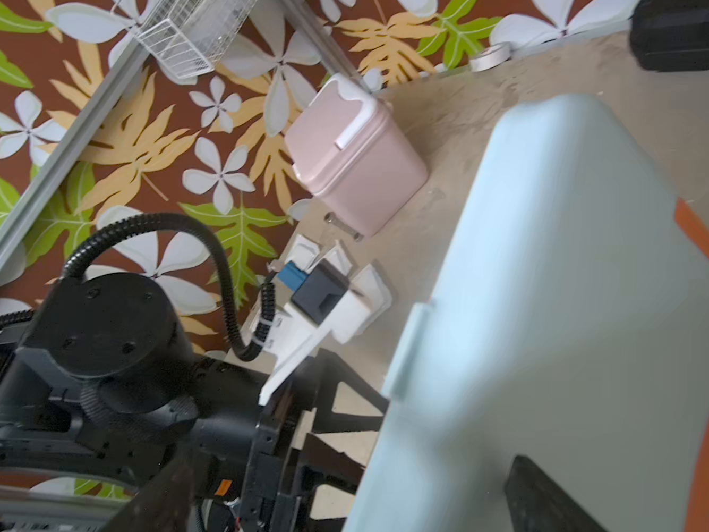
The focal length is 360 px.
Input: camera to the point at 665,116 longer than camera to the point at 299,338?
Output: yes
Input: Depth to the point at 689,34, please. Measure in cm.
Output: 36.1
Input: Give me the depth of the point at 110,393. Measure in cm.
Output: 18.0
Input: Give the depth of the point at 403,116 relative to the camera. Measure in cm.
Output: 73.2
Input: How far from the camera would you say the point at 534,77 is? Measure in cm.
Output: 54.3
Input: I'd like the distance from the camera to the point at 588,106. Measure in cm.
Output: 11.5
Input: distance the point at 299,338 and the point at 665,116
Measure in cm.
Output: 44.3
